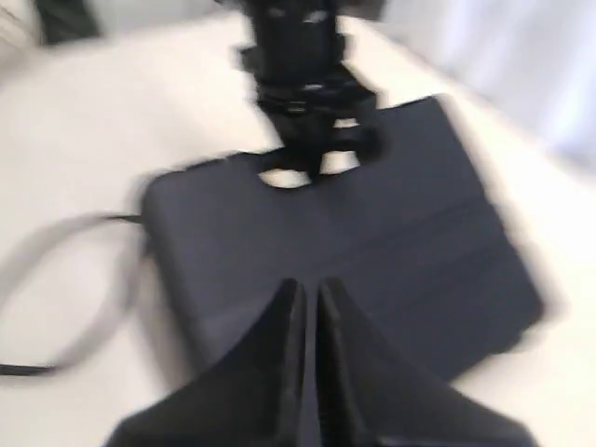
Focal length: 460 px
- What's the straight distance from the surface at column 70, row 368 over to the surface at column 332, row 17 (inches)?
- About 11.7 inches, straight-line.
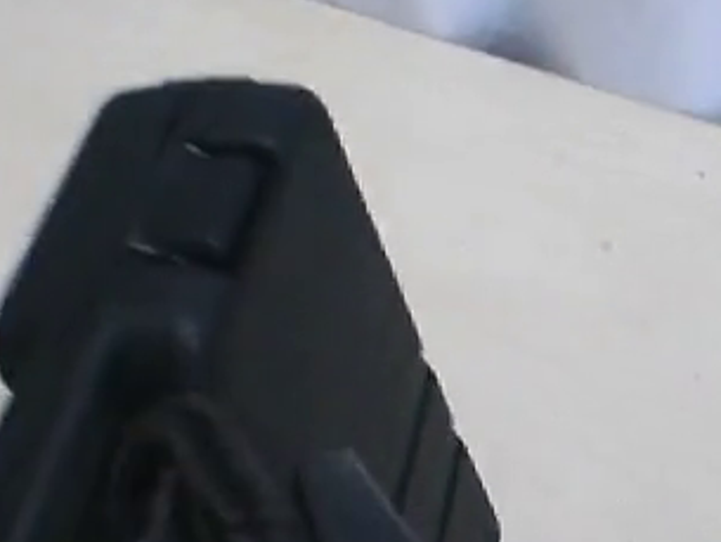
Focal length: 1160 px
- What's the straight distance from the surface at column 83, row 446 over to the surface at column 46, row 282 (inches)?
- About 1.6 inches, straight-line.
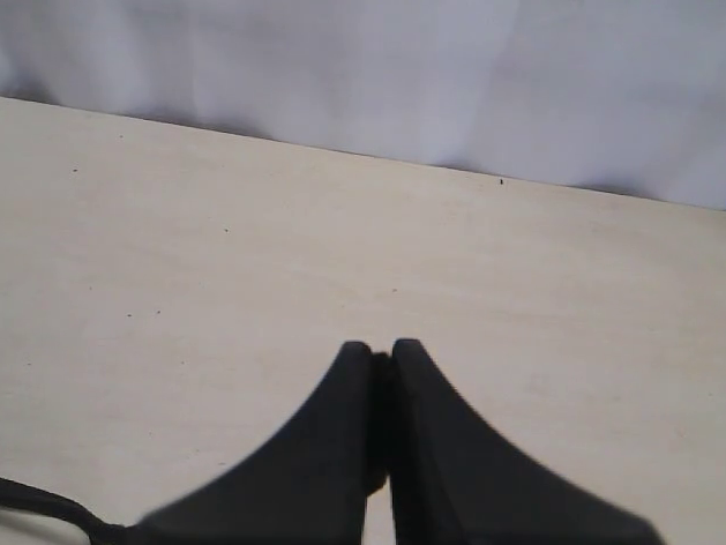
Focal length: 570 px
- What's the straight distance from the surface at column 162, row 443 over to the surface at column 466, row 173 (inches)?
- About 15.0 inches, straight-line.
